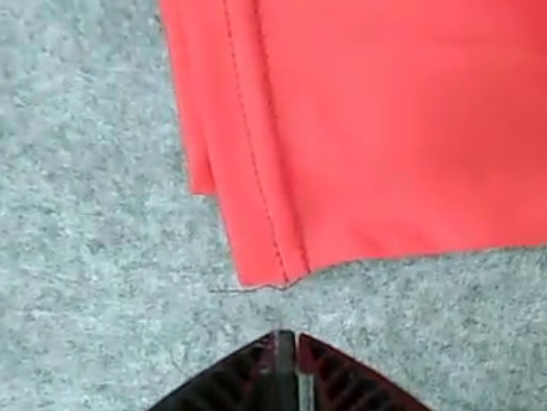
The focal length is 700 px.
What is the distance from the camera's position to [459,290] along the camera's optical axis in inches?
7.61

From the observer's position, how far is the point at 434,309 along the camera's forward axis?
19.6 cm

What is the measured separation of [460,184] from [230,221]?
0.202ft

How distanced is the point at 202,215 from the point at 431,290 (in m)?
0.066

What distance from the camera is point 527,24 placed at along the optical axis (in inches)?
6.64

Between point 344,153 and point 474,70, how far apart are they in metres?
0.038

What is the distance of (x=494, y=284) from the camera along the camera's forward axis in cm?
19.2

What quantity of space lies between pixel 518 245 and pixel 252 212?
72mm

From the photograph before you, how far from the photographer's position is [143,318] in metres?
0.204

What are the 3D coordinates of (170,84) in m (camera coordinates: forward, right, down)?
(0.181, -0.026, -0.030)

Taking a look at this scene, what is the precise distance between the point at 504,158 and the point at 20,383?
15.4cm

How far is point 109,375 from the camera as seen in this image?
211 mm

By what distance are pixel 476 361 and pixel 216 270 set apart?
3.12 inches

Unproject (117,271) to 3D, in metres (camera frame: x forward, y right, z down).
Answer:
(0.200, -0.043, 0.018)

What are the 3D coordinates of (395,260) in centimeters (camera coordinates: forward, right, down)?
(19.2, 3.3, 1.5)

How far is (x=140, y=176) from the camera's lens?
190 mm

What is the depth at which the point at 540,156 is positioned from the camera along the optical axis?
177 millimetres

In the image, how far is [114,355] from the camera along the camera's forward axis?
0.685 feet
